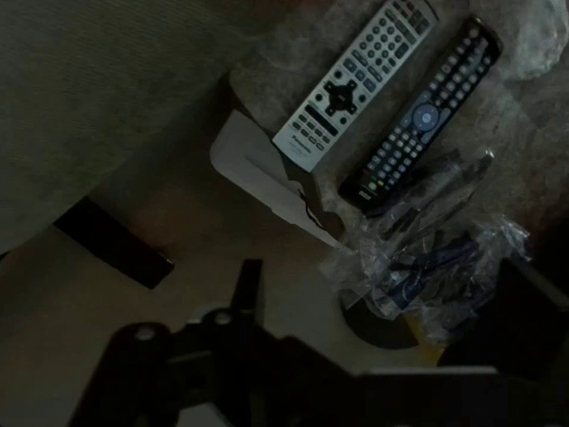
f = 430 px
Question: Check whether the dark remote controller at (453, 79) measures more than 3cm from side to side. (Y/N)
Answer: Y.

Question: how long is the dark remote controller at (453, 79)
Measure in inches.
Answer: 8.2in.

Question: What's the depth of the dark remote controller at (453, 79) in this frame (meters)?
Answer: 0.415m.

